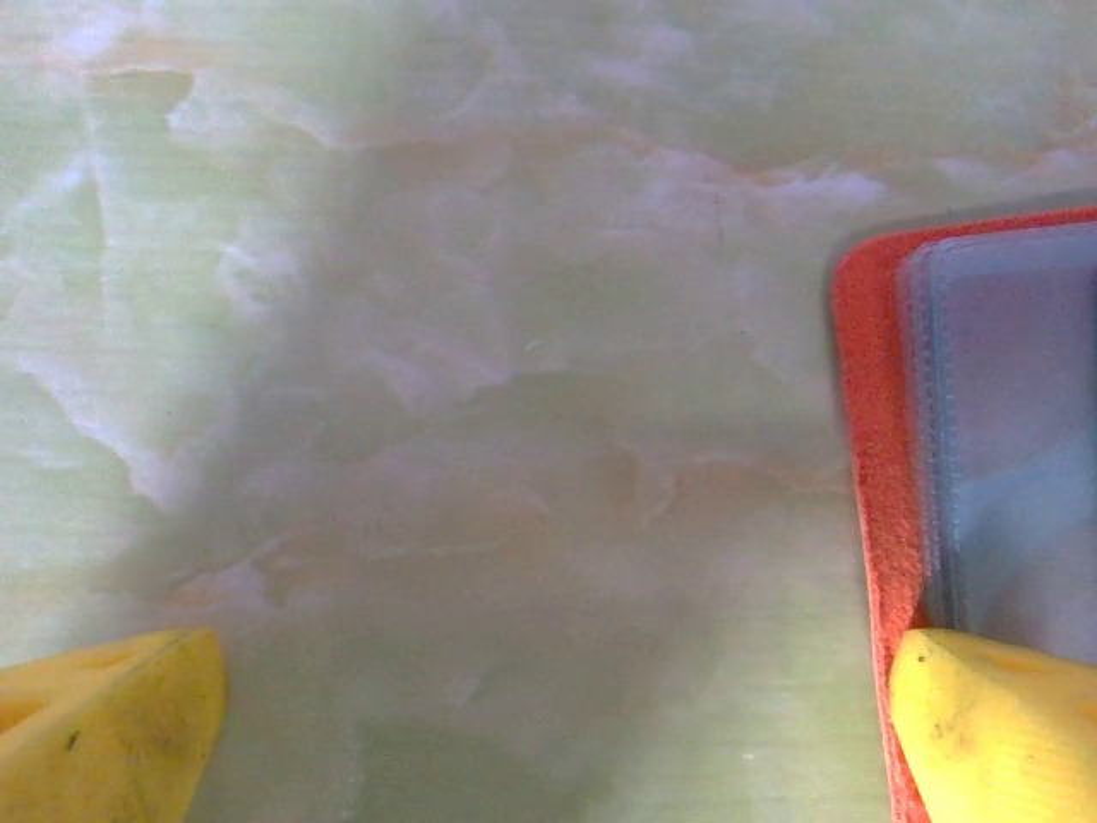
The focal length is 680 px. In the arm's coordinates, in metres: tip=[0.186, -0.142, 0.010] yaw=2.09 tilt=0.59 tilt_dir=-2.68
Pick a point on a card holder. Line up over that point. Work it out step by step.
Card holder: at (996, 307)
Spot straight below the gripper: (556, 620)
Offset right in the image ~ 0.061 m
Offset up in the image ~ 0.045 m
Image right, in the arm's axes = (cos(yaw), sin(yaw)) = (cos(2.09), sin(2.09)) = (-0.496, 0.868)
Image up, in the arm's axes = (-sin(yaw), cos(yaw)) = (-0.868, -0.496)
Move = offset right * image right + offset up * image up = 0.061 * (-0.496, 0.868) + 0.045 * (-0.868, -0.496) = (-0.069, 0.031) m
Goal = tip + move = (0.186, -0.142) + (-0.069, 0.031) = (0.117, -0.111) m
Length of the move = sqrt((-0.069)**2 + 0.031**2) = 0.076 m
Lined up before moving (within 0.02 m)? 0.076 >= 0.02, so no
